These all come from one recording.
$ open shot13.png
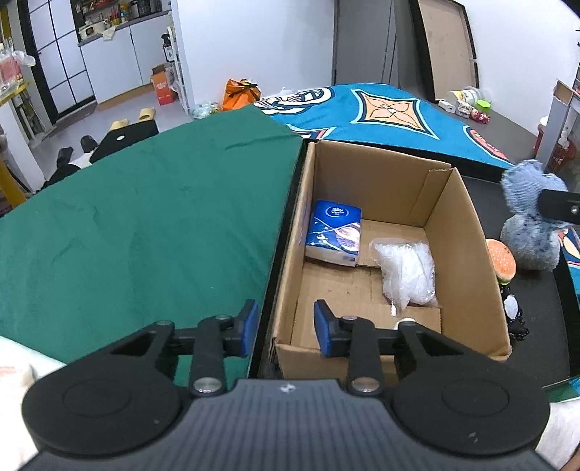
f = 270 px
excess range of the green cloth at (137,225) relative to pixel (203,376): 28.1 centimeters.
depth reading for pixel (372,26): 103.8 centimeters.
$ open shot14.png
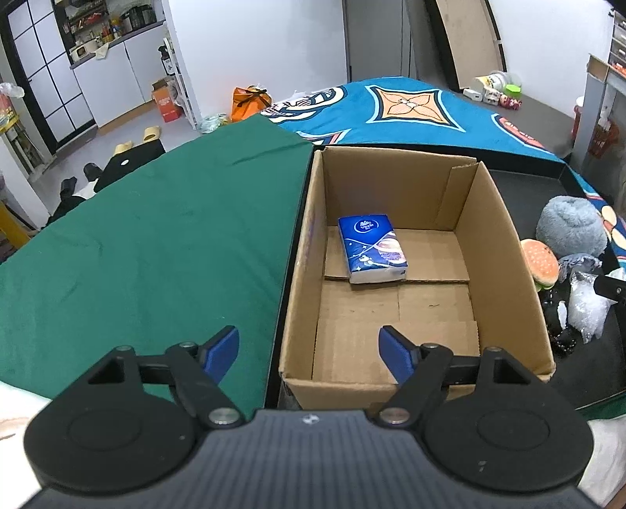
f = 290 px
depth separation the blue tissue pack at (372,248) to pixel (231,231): 9.8 centimeters.
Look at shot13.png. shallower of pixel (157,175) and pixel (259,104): Pixel (157,175).
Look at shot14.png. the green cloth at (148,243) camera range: 36.0 centimeters.
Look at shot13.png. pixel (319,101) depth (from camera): 55.4 centimeters.
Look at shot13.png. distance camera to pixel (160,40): 168.0 centimeters.
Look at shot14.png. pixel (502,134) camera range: 42.0 centimeters.
